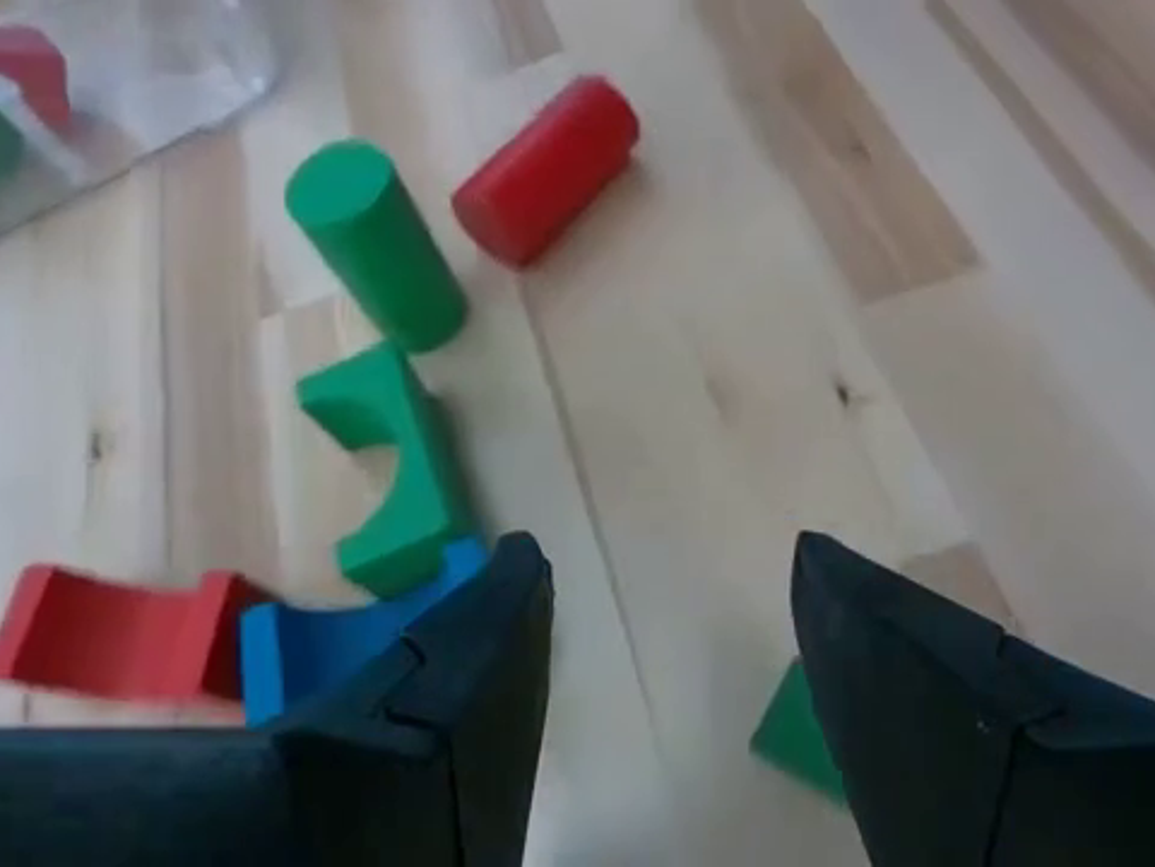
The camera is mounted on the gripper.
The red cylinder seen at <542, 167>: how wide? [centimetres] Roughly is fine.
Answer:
3 centimetres
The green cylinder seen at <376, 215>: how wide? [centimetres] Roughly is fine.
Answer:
3 centimetres
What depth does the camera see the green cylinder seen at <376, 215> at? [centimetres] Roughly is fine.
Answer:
20 centimetres
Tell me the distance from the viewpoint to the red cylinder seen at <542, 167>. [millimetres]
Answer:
240 millimetres
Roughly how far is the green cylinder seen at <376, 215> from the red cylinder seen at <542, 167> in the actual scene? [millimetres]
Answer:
63 millimetres
